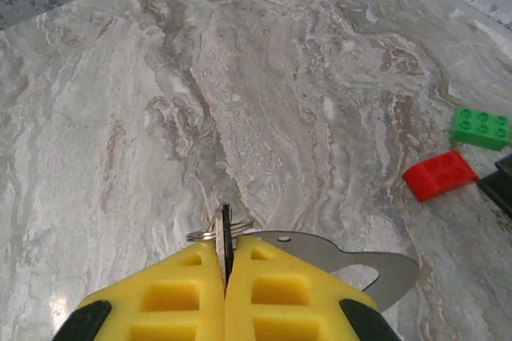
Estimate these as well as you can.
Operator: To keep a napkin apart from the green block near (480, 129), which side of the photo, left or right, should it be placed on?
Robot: Left.
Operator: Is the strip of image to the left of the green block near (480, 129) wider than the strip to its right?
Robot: Yes.
